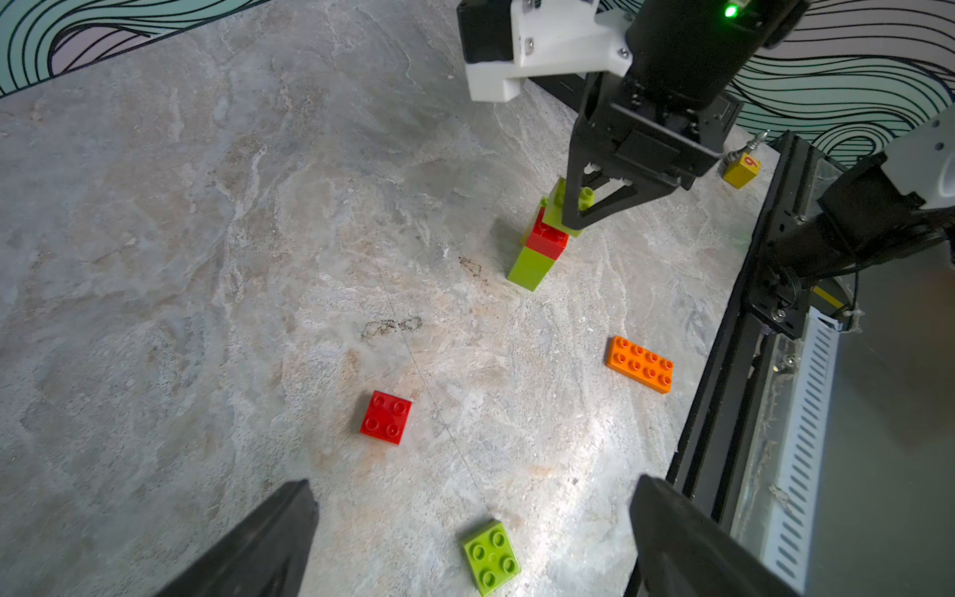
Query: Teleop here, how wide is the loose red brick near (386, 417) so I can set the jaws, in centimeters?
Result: ~3.2 centimeters
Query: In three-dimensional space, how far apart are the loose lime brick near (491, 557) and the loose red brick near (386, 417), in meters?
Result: ~0.122 meters
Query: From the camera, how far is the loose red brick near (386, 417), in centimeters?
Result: ~26.0 centimeters
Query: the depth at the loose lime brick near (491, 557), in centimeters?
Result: ~24.3 centimeters
